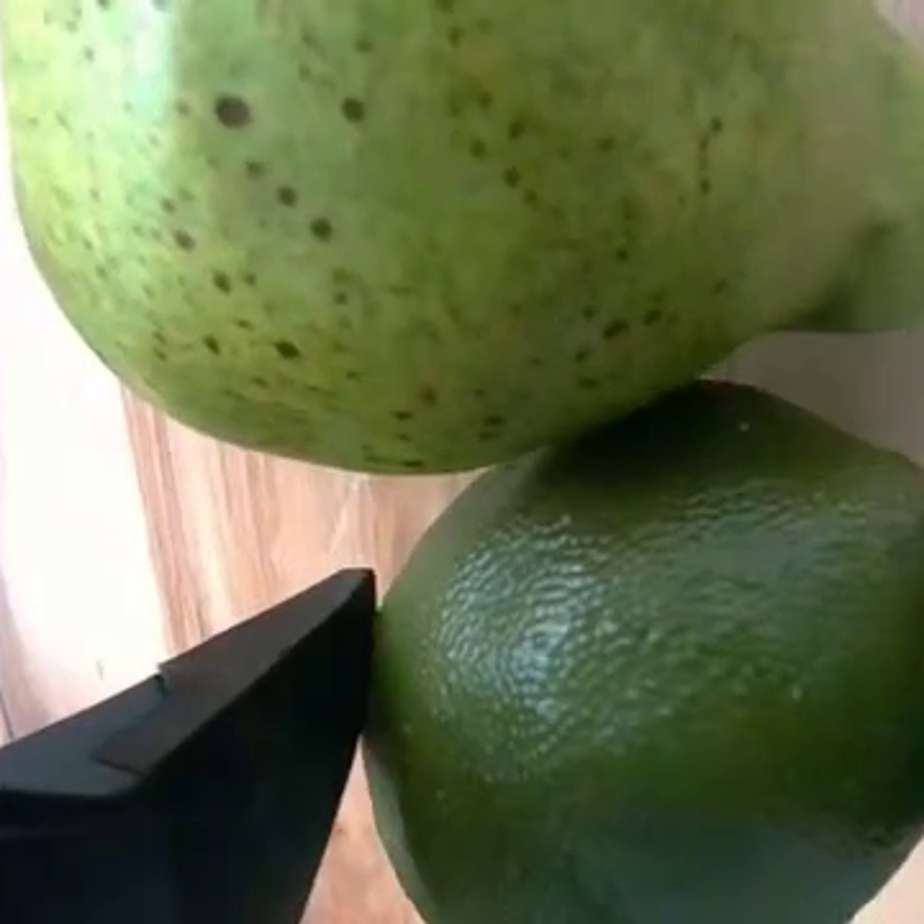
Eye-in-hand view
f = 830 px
- Fingertips: closer than 15 centimetres to the green pear at (419, 222)? (Y/N)
- Y
